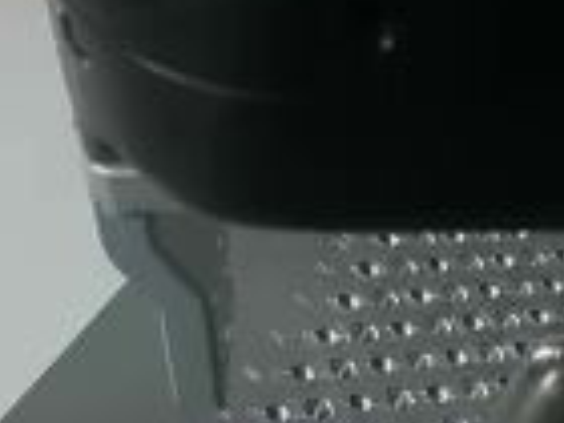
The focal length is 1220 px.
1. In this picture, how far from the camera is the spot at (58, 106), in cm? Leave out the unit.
44.2
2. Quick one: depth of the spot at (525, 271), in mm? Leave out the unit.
442
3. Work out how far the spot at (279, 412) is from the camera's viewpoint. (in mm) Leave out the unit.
361
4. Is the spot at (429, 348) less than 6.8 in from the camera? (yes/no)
no
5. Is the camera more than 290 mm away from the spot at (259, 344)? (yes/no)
yes
